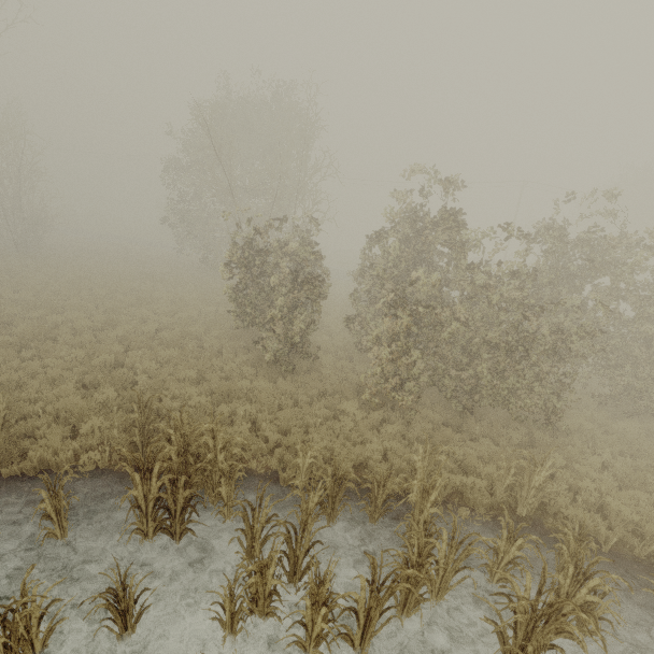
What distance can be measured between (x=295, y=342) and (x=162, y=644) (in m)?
7.78

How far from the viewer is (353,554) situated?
6.08m

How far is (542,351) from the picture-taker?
8.84m

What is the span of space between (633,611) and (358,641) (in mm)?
4721

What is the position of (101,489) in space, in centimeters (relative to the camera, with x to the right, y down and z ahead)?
(-430, 310, 657)

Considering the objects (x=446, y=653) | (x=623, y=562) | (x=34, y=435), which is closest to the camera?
(x=446, y=653)

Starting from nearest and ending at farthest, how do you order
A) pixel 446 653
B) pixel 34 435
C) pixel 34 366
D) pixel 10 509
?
pixel 446 653
pixel 10 509
pixel 34 435
pixel 34 366

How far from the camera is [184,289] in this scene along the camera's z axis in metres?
20.6

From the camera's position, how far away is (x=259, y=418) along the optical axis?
29.3 ft

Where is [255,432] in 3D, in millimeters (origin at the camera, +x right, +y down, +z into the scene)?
(-1826, 2686, 8786)

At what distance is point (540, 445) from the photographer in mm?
9481

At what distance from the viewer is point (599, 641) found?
17.3 ft

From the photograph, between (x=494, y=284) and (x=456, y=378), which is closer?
(x=494, y=284)

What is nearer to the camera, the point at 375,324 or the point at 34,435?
the point at 34,435

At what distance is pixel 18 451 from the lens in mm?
7016

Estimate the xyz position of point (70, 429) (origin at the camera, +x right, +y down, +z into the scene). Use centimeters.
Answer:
(-582, 232, 778)

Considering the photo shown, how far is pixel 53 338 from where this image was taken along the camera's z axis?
12.2 metres

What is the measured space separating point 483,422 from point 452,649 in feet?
18.6

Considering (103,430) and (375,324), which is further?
(375,324)

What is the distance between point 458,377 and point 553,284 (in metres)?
4.21

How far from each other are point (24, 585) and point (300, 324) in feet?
25.5

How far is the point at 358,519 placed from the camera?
6.75 metres
